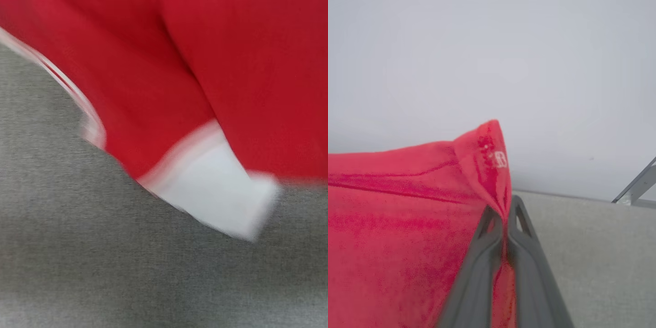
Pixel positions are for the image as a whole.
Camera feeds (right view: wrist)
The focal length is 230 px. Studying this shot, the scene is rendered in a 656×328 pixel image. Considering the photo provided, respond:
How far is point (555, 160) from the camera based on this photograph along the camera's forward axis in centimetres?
43.5

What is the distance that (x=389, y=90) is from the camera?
1.139 feet

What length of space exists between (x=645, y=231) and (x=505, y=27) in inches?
12.51

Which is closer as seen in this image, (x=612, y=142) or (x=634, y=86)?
(x=634, y=86)

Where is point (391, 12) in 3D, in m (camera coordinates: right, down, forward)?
(-0.113, -0.172, 0.251)

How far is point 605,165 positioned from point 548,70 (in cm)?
24.3

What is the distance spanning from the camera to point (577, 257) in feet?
0.89

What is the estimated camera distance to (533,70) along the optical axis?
11.59 inches

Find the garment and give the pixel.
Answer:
(345, 219)

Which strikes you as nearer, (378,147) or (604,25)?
(604,25)

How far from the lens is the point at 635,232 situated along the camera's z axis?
0.967ft

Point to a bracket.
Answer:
[645, 182]

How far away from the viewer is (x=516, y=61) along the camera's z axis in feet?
0.94

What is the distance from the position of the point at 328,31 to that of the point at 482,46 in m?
0.19

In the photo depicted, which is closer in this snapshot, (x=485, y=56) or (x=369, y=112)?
(x=485, y=56)

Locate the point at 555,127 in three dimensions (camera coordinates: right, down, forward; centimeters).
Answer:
(10.7, -6.0, 37.2)

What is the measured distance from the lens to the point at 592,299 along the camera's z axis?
0.791 feet

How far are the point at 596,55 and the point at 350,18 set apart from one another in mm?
296

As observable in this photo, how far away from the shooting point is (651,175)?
438mm
